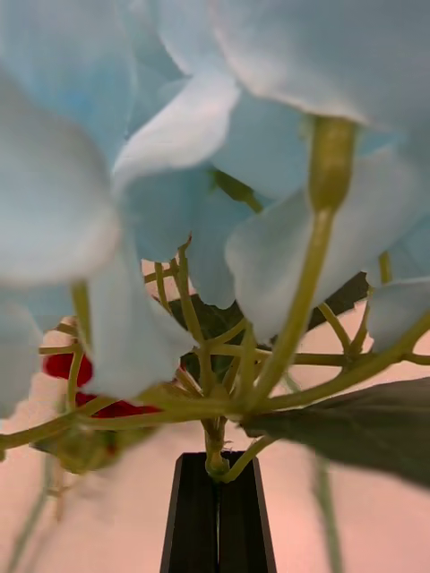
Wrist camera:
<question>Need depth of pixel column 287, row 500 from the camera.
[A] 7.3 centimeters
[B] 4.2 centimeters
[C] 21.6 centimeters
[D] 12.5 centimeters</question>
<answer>[C] 21.6 centimeters</answer>
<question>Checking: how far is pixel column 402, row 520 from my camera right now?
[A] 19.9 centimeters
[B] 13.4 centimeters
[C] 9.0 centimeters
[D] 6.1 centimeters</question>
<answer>[A] 19.9 centimeters</answer>
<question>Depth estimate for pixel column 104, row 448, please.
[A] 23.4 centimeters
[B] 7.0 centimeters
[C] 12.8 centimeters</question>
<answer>[A] 23.4 centimeters</answer>
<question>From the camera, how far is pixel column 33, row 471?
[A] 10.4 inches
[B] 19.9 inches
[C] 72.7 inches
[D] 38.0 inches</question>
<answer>[A] 10.4 inches</answer>
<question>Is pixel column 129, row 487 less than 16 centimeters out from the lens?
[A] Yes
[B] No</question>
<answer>[B] No</answer>
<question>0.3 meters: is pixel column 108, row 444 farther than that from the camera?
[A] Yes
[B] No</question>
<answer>[B] No</answer>
